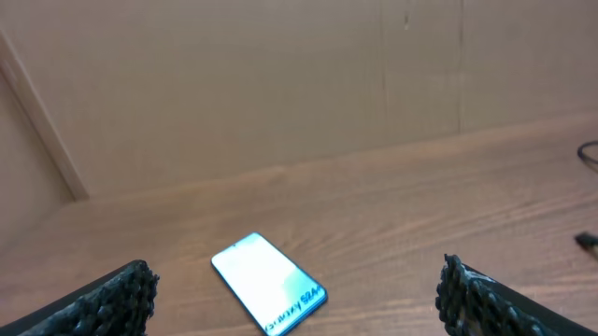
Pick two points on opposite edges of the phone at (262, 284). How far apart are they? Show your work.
Actual size ≈ 7.3 cm
Edges: (241, 302), (292, 261)
Size in the image = √((292 - 241)² + (302 - 261)²) = 65 px
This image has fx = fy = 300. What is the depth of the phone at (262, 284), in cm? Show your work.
Depth = focal length × actual size / size in the image = 300 × 7.3 / 65 = 33.7 cm
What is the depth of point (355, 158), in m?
0.609
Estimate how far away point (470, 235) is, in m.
0.360
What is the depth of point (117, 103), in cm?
59.7
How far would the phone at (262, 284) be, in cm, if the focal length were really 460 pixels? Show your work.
Depth = focal length × actual size / size in the image = 460 × 7.3 / 65 = 51.7 cm
